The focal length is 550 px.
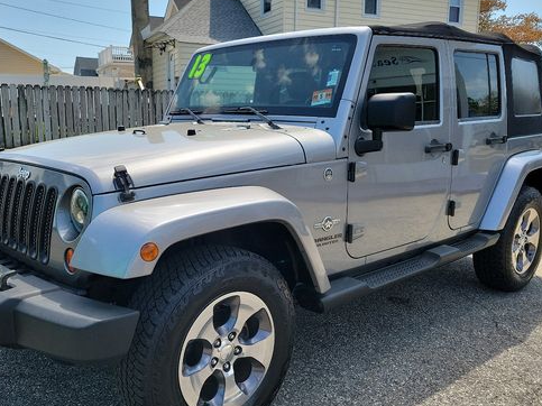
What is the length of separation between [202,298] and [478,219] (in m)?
2.73

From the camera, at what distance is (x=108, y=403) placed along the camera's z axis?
2759 mm

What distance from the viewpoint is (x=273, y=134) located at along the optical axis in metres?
2.91

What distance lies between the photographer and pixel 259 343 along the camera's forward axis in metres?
2.51

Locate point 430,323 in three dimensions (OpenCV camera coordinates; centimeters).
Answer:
(112, 85, 396)

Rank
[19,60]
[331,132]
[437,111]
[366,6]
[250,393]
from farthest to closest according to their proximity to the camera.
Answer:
[19,60], [366,6], [437,111], [331,132], [250,393]

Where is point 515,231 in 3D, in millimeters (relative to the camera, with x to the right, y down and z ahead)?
(1914, 226, 4442)

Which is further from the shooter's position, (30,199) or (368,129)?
(368,129)

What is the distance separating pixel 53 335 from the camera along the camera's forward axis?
1988 mm

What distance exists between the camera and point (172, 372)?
7.17ft

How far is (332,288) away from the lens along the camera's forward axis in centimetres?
292

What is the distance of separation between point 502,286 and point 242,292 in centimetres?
294

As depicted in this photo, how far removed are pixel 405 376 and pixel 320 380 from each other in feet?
1.63

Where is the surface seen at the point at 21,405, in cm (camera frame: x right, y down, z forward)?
(-126, 102, 271)

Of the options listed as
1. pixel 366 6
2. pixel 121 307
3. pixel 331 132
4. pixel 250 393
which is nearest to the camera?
pixel 121 307

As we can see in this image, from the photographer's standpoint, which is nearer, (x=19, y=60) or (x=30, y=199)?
(x=30, y=199)

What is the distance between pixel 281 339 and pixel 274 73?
5.52 ft

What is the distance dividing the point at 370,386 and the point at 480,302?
5.90 ft

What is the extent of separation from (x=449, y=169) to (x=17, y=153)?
2693 millimetres

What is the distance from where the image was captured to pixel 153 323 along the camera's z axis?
2.12 m

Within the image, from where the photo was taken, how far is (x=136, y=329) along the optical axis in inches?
83.4

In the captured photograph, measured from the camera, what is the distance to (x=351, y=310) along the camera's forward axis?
4.15 metres

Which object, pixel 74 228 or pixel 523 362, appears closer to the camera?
pixel 74 228
